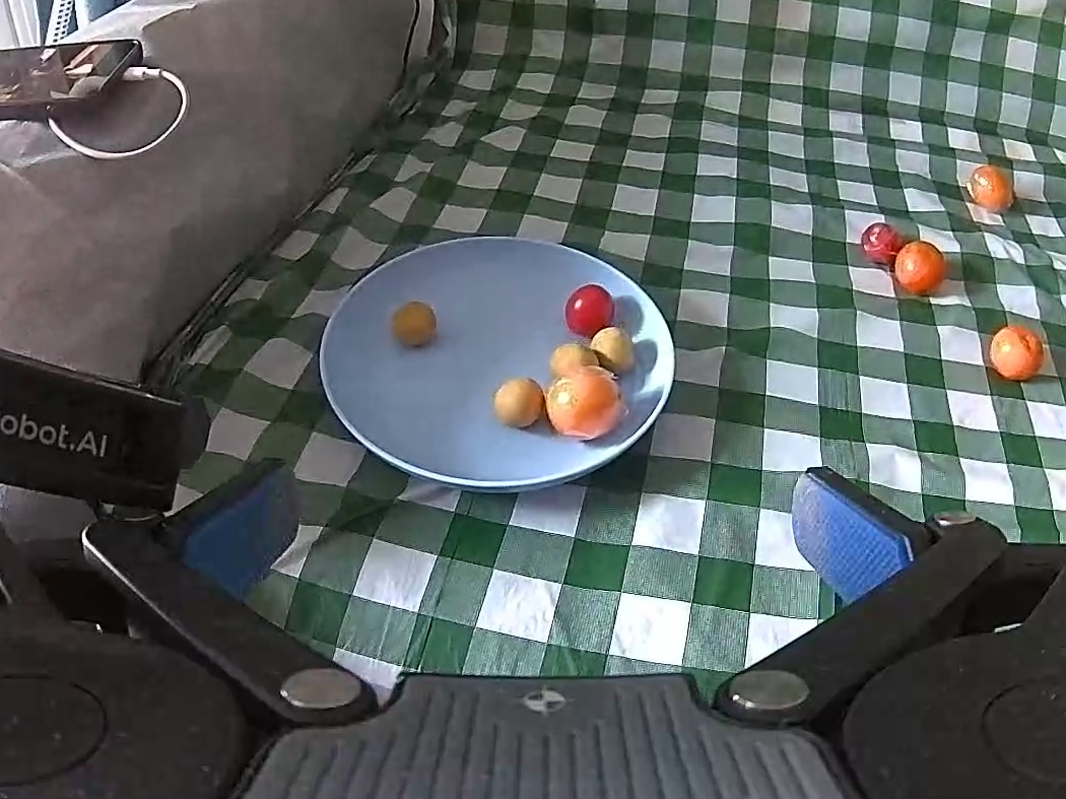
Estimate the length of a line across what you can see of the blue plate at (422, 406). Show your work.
Physical span ≈ 19.3 cm
Opposite edges: (320, 364), (673, 364)
Span in the image = 673 - 320 = 353 px
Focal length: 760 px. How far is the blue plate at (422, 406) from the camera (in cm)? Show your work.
Distance from the camera = focal length × physical span / span in the image = 760 × 19.3 / 353 = 41.6 cm
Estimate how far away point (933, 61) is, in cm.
65.2
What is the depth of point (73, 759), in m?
0.041
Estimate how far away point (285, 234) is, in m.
0.520
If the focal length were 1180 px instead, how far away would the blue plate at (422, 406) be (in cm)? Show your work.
Distance from the camera = focal length × physical span / span in the image = 1180 × 19.3 / 353 = 64.5 cm
